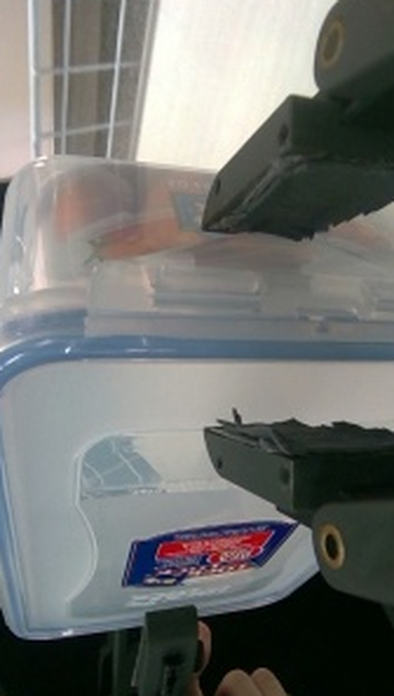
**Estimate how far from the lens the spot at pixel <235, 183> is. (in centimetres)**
about 9.2cm

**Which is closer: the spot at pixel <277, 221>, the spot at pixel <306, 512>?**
the spot at pixel <306, 512>

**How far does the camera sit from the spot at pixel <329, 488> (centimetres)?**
about 6.9cm

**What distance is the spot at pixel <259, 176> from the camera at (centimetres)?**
about 8.4cm

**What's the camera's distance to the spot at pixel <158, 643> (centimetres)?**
about 21.7cm

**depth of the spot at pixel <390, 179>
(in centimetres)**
about 8.0cm

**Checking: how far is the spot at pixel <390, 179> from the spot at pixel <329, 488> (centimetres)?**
about 4.9cm

